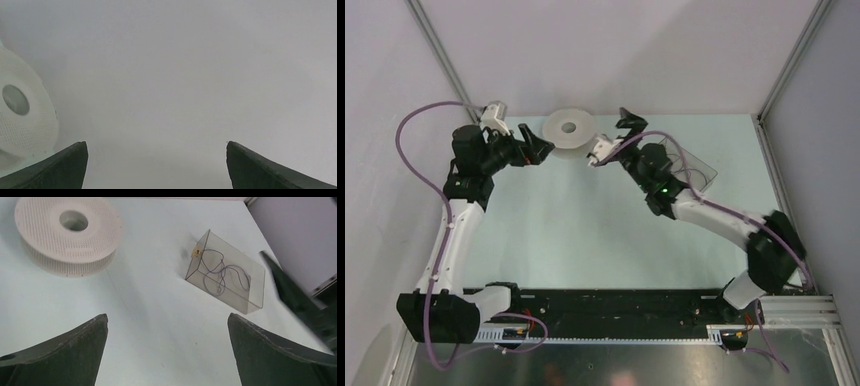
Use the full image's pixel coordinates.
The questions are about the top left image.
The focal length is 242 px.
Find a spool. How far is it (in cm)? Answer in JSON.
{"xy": [5, 109], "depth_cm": 35.7}
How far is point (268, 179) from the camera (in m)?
0.093
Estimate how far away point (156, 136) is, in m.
0.517
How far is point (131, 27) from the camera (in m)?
0.490
